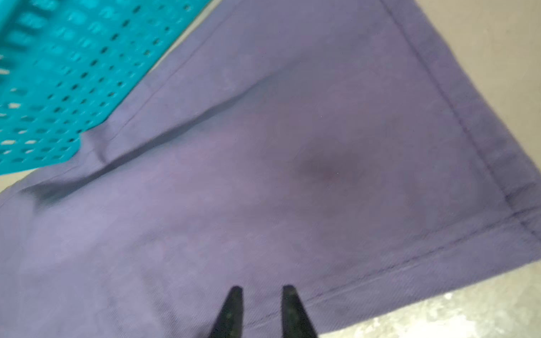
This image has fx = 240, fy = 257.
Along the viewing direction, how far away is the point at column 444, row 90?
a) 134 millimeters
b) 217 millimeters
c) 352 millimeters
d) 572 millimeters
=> a) 134 millimeters
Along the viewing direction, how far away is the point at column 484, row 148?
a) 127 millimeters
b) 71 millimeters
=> a) 127 millimeters
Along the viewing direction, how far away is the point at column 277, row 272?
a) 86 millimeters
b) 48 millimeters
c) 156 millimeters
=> c) 156 millimeters
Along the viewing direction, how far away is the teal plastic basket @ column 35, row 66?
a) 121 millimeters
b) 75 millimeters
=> a) 121 millimeters
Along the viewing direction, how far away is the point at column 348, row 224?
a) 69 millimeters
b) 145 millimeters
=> b) 145 millimeters
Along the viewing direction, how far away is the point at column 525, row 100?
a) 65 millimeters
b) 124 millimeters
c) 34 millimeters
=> b) 124 millimeters
